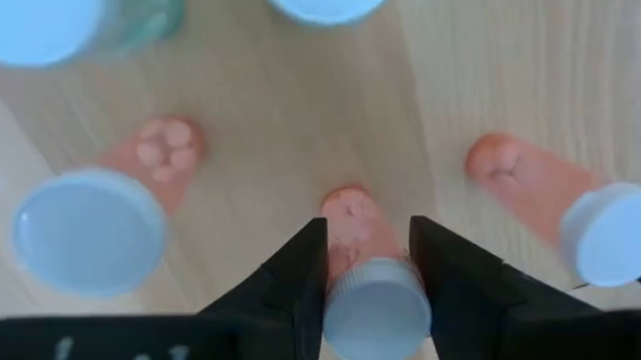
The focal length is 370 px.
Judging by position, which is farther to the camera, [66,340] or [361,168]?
[361,168]

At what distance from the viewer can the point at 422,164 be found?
138mm

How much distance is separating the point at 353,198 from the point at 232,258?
53mm

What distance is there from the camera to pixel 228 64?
4.62 inches

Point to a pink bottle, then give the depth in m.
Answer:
(371,289), 0.077 m

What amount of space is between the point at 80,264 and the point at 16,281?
166mm

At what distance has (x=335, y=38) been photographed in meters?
0.118

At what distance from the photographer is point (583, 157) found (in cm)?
14.5

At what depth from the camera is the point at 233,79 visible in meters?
0.119

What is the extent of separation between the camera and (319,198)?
13.8 cm

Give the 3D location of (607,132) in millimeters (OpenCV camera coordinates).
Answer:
(115, -19, 142)

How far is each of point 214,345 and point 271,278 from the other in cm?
3.4

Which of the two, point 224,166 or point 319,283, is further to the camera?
point 224,166

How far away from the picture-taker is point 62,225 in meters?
0.064

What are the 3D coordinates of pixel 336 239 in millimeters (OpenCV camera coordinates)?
(4, 16, 99)

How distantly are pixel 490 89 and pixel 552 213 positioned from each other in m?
0.054

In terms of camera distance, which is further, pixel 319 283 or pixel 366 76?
pixel 366 76

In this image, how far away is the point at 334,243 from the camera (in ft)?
0.321
